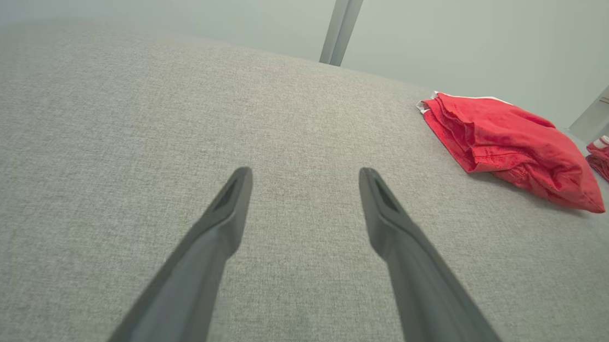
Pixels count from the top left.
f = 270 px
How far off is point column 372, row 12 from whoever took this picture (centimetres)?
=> Roughly 68.2 centimeters.
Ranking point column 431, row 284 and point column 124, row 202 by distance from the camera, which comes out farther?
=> It would be point column 124, row 202.
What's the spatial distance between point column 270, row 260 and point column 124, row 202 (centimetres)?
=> Approximately 10.3 centimeters.
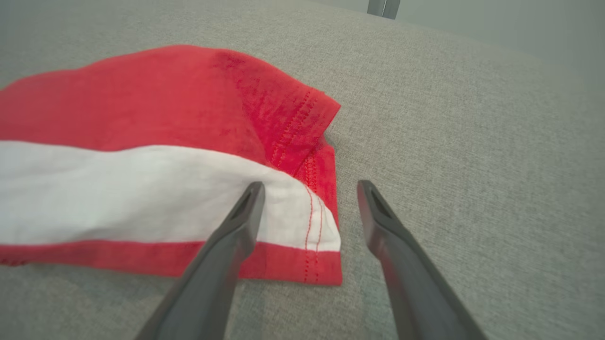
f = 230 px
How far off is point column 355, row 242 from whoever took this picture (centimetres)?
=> Roughly 12.5 centimeters.
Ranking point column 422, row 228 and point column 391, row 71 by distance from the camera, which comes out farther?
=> It would be point column 391, row 71.
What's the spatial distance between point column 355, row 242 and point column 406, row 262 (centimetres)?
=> Approximately 5.8 centimeters.
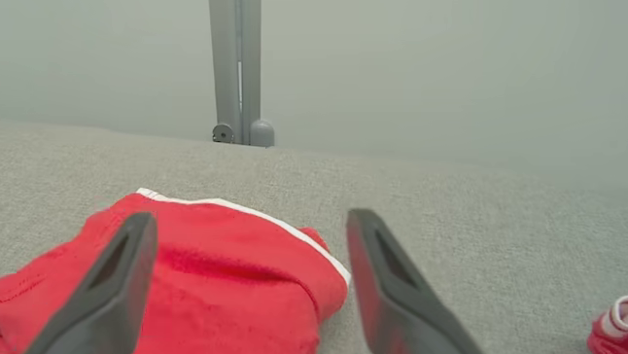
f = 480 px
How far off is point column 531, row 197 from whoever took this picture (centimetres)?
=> Roughly 41.7 centimeters.
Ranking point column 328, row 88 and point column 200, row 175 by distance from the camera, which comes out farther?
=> It would be point column 328, row 88.
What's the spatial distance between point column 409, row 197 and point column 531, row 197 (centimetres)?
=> Approximately 10.0 centimeters.
